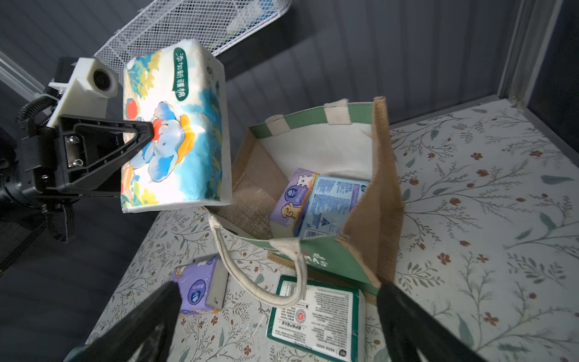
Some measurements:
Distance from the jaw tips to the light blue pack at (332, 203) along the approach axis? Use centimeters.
22cm along the approach axis.
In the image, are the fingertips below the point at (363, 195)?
Yes.
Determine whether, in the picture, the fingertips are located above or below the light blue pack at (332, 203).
The fingertips appear below the light blue pack at (332, 203) in the picture.
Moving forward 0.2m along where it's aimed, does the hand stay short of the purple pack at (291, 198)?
yes
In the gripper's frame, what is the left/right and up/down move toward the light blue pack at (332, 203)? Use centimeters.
The gripper should go 8cm right and 9cm down.
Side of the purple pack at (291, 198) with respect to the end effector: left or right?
Confirmed: right.
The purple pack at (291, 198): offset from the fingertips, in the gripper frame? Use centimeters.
It's 2cm right, 12cm down and 27cm forward in the gripper's frame.
